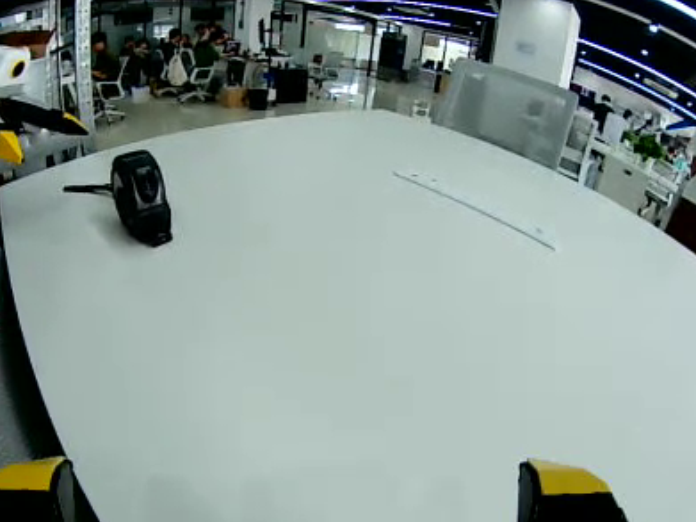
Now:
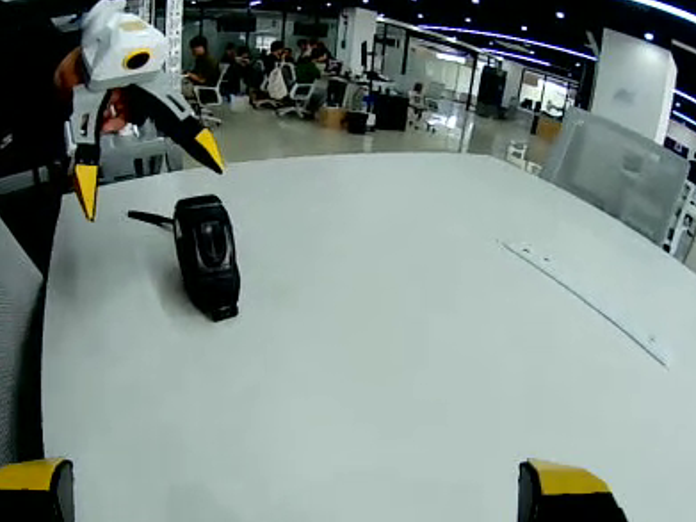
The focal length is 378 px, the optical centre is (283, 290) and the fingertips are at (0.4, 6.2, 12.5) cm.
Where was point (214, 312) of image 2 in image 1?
[153, 239]
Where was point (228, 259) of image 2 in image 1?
[160, 196]
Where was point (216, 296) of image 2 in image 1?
[153, 226]
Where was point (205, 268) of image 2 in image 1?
[142, 204]
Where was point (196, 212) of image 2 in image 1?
[130, 163]
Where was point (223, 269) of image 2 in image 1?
[157, 204]
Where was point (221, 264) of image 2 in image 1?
[155, 199]
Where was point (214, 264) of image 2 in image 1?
[149, 200]
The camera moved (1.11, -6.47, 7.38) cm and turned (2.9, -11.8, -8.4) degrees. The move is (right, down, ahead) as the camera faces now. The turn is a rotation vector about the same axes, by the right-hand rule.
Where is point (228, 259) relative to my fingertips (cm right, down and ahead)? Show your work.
Same point in image 1: (160, 196)
Lens distortion: too large to triangulate
Depth by eye ≈ 32.4 cm
Right of the camera = (x - centre x) · depth / focal length = (228 - 283) · 32.4 / 378 = -4.7 cm
Down from the camera = (y - centre y) · depth / focal length = (259 - 290) · 32.4 / 378 = -2.7 cm
Offset = (right, down, depth) - fingertips = (-4.7, -2.7, 32.4) - (0.4, 6.2, 12.5) = (-5.1, -8.9, 19.9) cm
Between the fingers? no
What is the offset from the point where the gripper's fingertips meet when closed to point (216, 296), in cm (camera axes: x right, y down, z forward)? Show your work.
Same point in image 1: (153, 226)
Lens distortion: too large to triangulate
Depth by eye ≈ 32.2 cm
Right of the camera = (x - centre x) · depth / focal length = (216 - 283) · 32.2 / 378 = -5.7 cm
Down from the camera = (y - centre y) · depth / focal length = (296 - 290) · 32.2 / 378 = 0.5 cm
Offset = (right, down, depth) - fingertips = (-5.7, 0.5, 32.2) - (0.4, 6.2, 12.5) = (-6.1, -5.7, 19.7) cm
Between the fingers? no
